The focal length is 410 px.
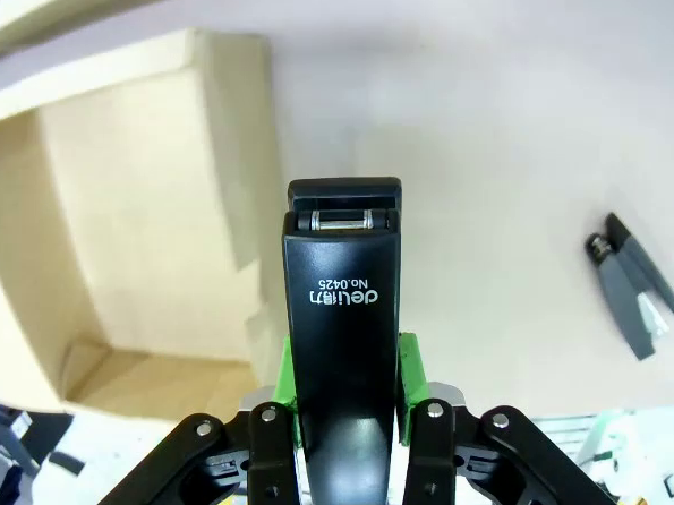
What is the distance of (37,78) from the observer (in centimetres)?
14.4

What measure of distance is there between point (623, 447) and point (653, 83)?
523 mm

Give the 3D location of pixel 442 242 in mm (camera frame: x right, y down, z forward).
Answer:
(66, -6, 255)

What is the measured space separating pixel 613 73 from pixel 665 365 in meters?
0.26

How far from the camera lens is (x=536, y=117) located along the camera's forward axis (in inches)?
8.32

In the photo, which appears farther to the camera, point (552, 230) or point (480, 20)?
point (552, 230)

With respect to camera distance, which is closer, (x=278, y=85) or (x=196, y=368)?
(x=278, y=85)

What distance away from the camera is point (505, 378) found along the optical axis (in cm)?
29.9

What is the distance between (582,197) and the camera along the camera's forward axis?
229 mm

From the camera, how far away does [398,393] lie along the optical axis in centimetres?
12.2

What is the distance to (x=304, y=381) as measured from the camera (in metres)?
0.11

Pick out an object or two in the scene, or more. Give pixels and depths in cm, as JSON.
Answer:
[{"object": "black stapler", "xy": [342, 285], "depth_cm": 10.1}]

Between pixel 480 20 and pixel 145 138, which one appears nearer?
pixel 480 20

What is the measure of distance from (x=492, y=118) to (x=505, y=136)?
13mm

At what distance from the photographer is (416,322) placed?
28.3cm

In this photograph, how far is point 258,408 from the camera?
10.4 cm

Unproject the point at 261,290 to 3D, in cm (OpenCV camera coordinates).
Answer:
(-3.7, 1.8, 19.6)

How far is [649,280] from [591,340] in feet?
0.25
